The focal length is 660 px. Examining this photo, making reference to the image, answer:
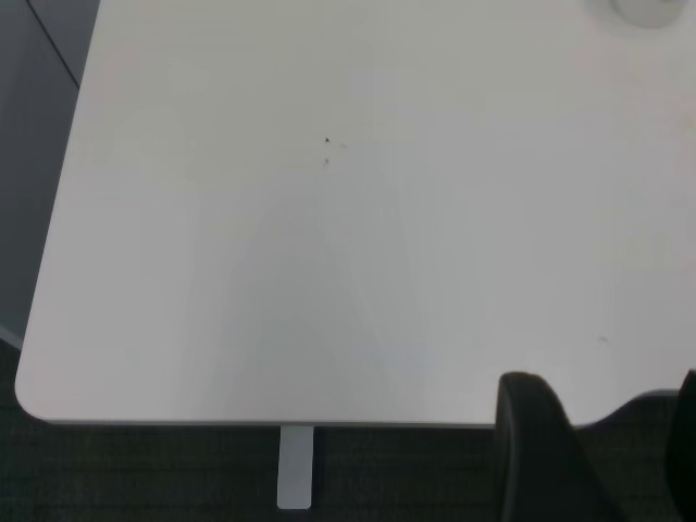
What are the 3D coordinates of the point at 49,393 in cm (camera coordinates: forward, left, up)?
(47.2, 21.4, -8.7)

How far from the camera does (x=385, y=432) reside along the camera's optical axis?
4.433 ft

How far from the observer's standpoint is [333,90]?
1.884 ft

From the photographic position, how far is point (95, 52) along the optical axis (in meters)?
0.595

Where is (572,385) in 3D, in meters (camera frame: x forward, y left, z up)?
(0.467, -0.151, -0.081)

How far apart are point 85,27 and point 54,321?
67.2 centimetres

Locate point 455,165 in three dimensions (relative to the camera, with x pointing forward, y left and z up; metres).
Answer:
(0.542, -0.081, 0.084)

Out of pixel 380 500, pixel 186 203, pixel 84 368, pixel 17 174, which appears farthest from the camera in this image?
pixel 380 500

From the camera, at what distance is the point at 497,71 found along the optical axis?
579 mm

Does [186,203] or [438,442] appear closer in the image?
[186,203]

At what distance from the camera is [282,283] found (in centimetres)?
50.3

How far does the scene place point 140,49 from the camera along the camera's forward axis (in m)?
0.596

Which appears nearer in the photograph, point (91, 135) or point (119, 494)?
point (91, 135)

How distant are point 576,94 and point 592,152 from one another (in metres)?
0.059

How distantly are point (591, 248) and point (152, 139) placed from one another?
363mm

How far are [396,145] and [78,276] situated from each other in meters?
0.270

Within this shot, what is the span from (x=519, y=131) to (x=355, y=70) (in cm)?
15.1

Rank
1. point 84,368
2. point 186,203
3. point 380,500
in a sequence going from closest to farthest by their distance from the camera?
1. point 84,368
2. point 186,203
3. point 380,500

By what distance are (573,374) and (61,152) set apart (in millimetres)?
843

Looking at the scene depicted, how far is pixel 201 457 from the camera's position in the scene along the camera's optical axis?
4.358 feet

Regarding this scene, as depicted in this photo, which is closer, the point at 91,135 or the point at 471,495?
the point at 91,135

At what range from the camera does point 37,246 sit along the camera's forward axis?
965 millimetres

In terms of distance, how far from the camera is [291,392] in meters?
0.469
